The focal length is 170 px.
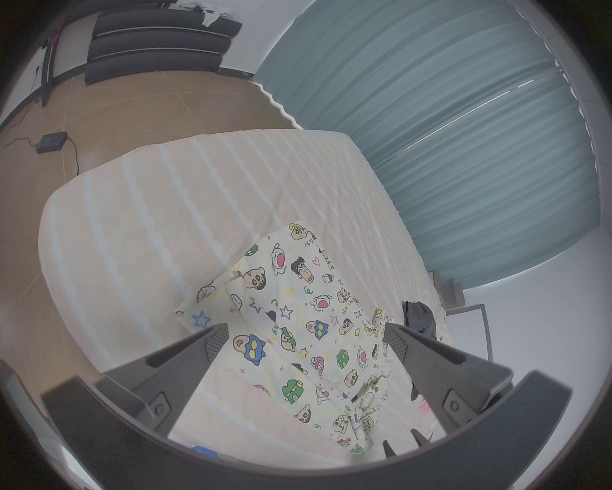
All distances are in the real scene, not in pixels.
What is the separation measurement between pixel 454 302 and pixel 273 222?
6.902 ft

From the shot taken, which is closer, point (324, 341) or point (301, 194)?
point (324, 341)

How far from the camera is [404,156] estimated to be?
115.6cm

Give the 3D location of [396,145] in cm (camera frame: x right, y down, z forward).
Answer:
(76.4, -83.3, 114.8)

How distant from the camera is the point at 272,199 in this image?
379 millimetres

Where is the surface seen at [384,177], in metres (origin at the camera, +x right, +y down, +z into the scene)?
(0.710, -0.607, 1.345)

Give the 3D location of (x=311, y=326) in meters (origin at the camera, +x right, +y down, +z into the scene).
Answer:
(0.013, 0.169, 0.322)

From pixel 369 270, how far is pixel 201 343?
57.5 cm

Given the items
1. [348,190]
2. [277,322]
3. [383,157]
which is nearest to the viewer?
[277,322]

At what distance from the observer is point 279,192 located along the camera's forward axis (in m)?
0.402

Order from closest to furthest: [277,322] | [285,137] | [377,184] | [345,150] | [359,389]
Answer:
[277,322] → [359,389] → [285,137] → [345,150] → [377,184]

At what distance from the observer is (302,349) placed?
29.0cm

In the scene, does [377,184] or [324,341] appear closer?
[324,341]

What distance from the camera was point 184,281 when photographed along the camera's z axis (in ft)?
0.679

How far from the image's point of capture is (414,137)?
1034 mm

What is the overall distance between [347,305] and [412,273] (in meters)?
0.765

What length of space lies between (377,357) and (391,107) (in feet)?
5.405

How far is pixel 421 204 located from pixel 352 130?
0.921 metres

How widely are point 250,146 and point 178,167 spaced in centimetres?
20.8

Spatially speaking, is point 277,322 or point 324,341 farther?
point 324,341

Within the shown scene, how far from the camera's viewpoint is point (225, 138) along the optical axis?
1.150 feet

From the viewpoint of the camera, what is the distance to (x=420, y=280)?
1008 mm

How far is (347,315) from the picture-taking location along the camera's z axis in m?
0.409
